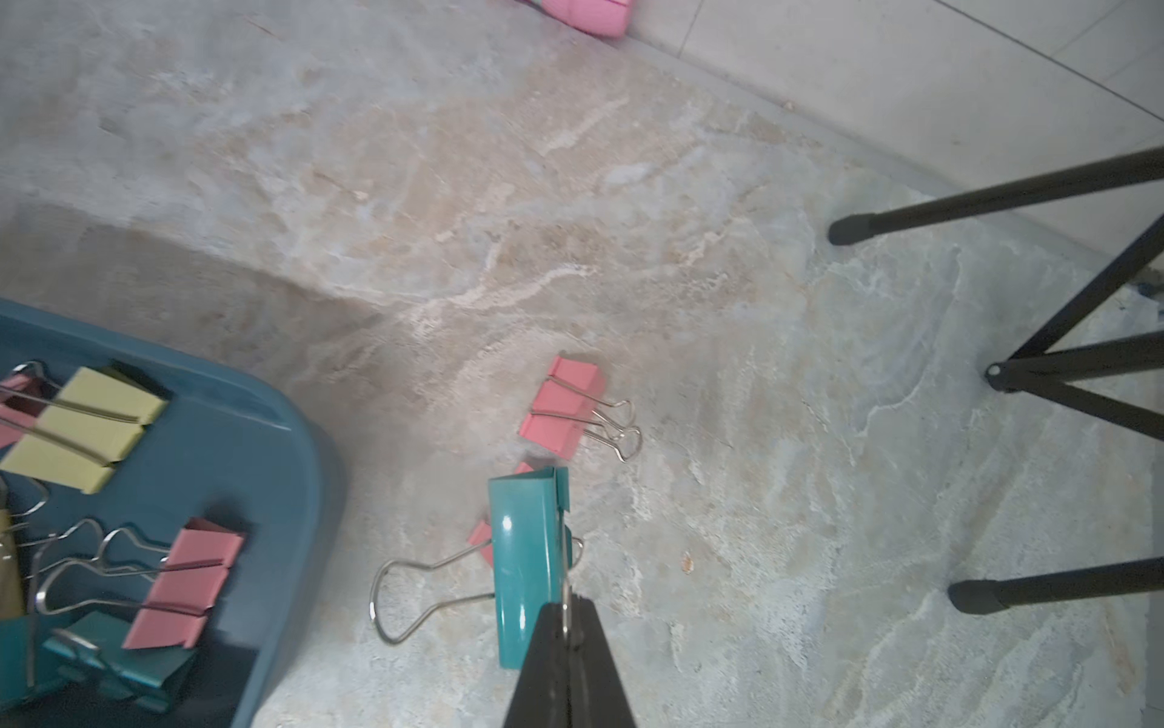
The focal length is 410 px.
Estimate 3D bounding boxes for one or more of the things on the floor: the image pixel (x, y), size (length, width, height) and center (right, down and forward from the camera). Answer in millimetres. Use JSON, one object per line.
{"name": "pink object", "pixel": [196, 591], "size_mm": [57, 25, 20], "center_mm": [-188, 100, 186]}

